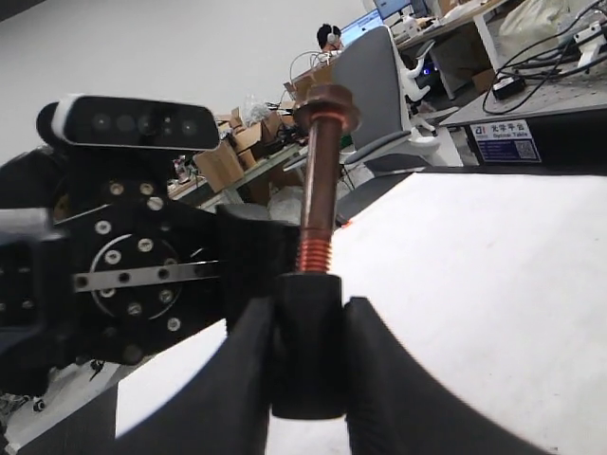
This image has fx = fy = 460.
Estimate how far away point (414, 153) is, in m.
1.333
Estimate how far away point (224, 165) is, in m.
1.665
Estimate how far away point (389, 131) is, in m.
1.368
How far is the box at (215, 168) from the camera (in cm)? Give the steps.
Physical span ≈ 13.3 cm
Edge pixels: (204, 175), (236, 156)
Span in pixels = √((236 - 204)² + (175 - 156)²) = 37 px
Depth = focal length · physical span / span in pixels = 460 · 13.3 / 37 = 165.4 cm
